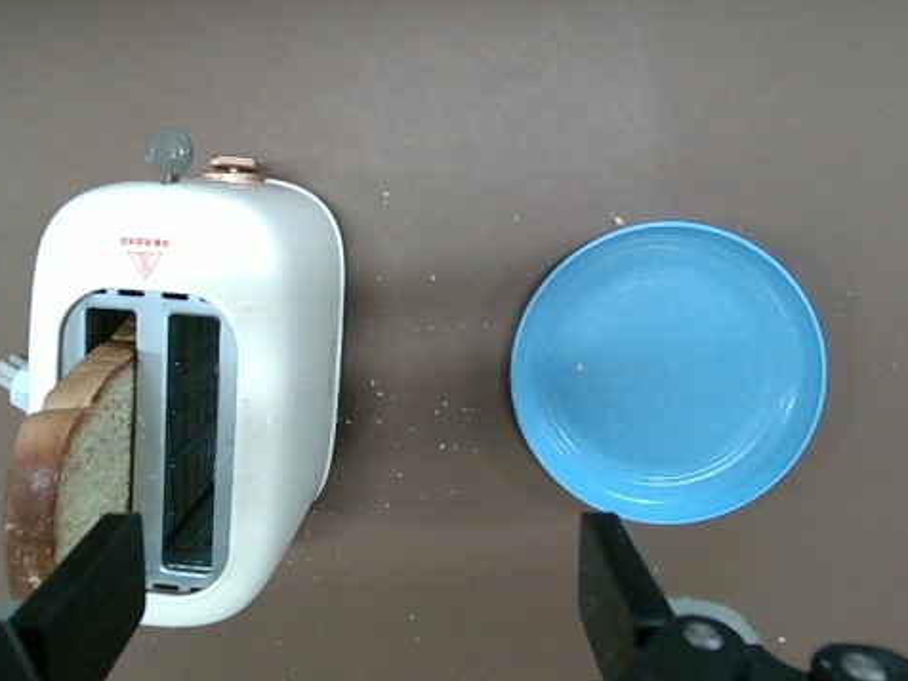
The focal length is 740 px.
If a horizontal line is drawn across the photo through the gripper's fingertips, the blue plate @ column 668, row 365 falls above it.
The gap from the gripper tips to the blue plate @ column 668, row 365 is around 37.0 cm.
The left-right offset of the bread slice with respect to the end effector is 12.6 cm to the left.
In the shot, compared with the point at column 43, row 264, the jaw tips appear lower.
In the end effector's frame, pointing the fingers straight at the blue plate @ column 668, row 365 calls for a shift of 18.0 cm to the right and 4.3 cm down.
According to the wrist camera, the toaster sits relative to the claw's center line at 3.9 cm up.
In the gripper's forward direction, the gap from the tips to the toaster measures 18.4 cm.
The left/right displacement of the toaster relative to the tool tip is 7.7 cm to the left.
